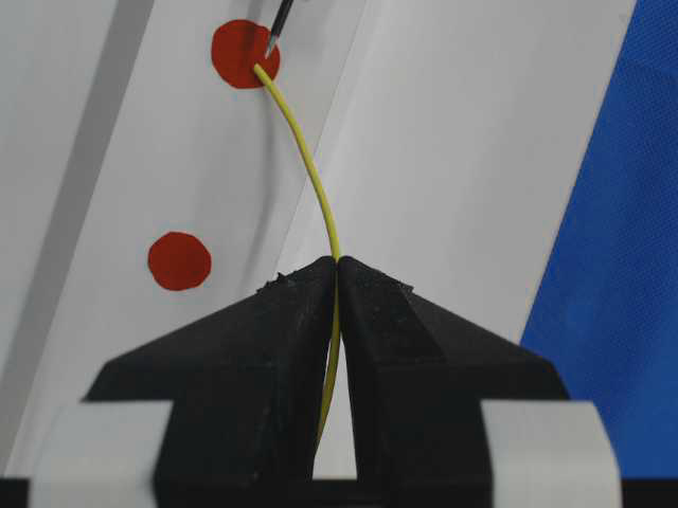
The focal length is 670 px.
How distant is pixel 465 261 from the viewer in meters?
0.226

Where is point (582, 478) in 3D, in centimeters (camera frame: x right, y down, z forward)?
(2.4, 2.2, 6.3)

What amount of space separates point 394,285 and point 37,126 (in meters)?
0.121

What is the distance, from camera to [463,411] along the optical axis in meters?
0.071

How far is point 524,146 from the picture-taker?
22.6 centimetres

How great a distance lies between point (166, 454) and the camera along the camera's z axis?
0.065 m

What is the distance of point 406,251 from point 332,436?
0.066m

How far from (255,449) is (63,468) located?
0.061 ft

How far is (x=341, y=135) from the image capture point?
0.216 meters

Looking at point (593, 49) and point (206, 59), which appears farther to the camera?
point (593, 49)

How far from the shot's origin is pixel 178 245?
7.25 inches

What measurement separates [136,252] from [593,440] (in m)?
0.142

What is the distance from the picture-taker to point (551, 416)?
0.069 m

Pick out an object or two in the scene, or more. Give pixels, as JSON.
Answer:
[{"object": "thin yellow solder wire", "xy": [313, 175]}]

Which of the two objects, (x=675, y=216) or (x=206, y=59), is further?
(x=675, y=216)

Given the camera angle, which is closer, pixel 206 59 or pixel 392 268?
pixel 206 59

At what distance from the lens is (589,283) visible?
235 millimetres

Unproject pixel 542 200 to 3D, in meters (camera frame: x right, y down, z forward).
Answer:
(0.073, -0.017, 0.229)
